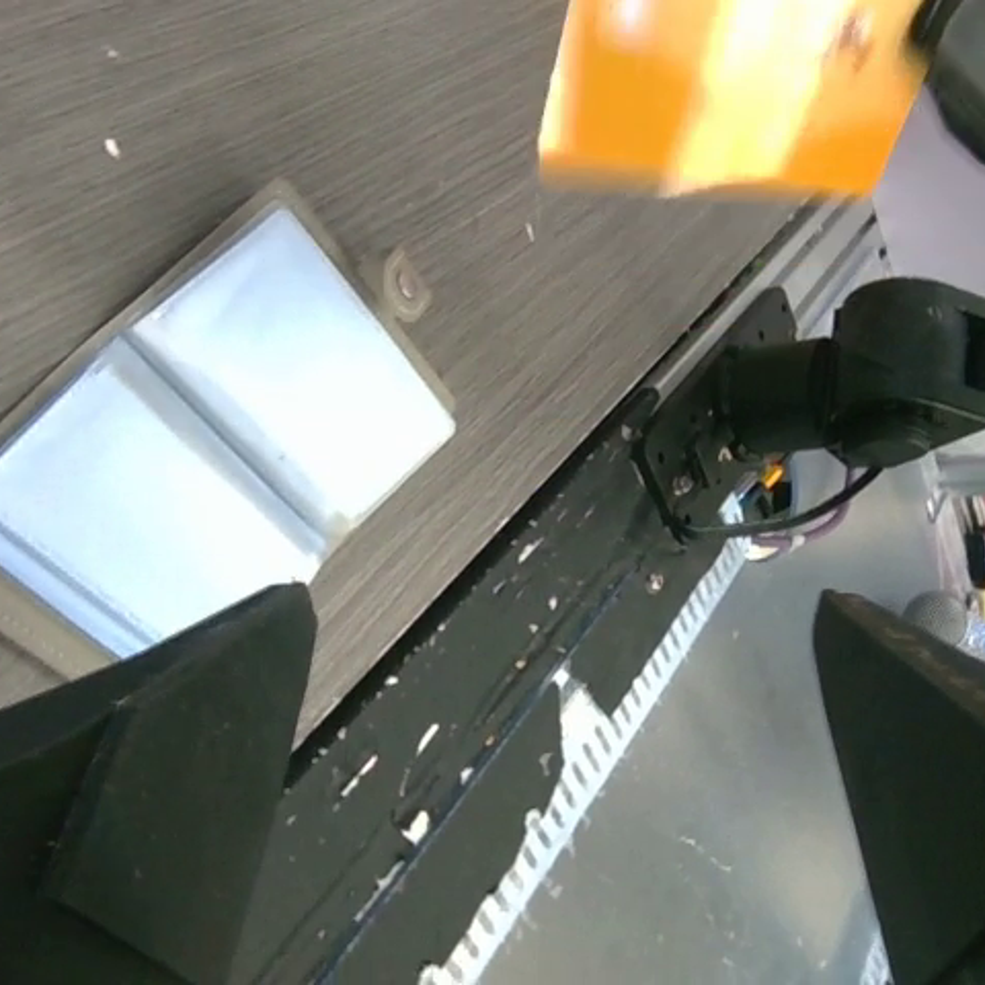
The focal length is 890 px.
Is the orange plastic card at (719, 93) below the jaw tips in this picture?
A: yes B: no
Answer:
B: no
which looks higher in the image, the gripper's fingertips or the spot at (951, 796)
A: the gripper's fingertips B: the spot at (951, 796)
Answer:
A: the gripper's fingertips
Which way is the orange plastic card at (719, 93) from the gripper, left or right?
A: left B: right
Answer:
B: right
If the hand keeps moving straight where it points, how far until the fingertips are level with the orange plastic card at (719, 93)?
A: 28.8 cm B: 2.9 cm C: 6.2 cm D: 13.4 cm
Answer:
C: 6.2 cm
